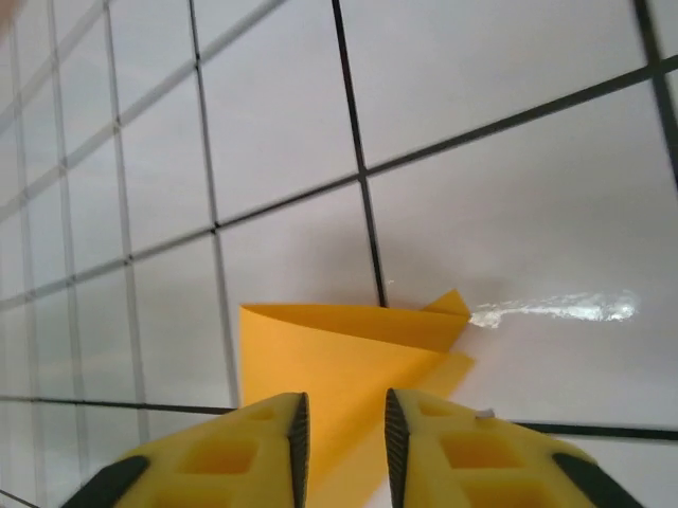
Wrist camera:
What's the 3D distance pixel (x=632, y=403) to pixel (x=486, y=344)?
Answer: 4.3 cm
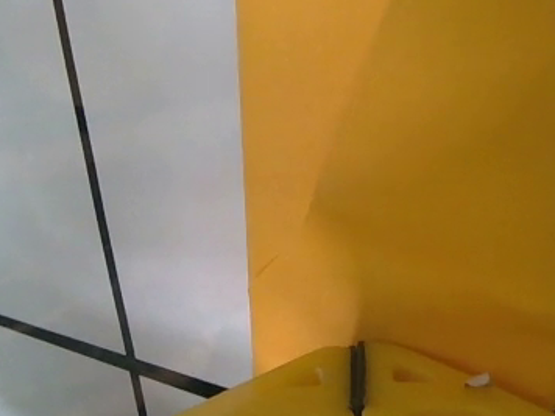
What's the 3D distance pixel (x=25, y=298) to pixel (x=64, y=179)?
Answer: 5.1 cm
